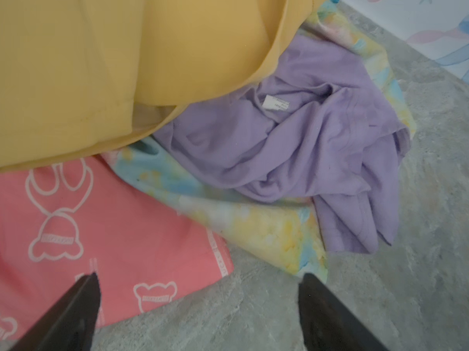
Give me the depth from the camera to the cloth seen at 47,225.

16.1 cm.

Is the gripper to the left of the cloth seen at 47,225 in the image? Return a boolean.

False

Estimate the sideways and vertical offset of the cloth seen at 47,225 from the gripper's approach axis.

Left 9.2 cm / down 2.9 cm.

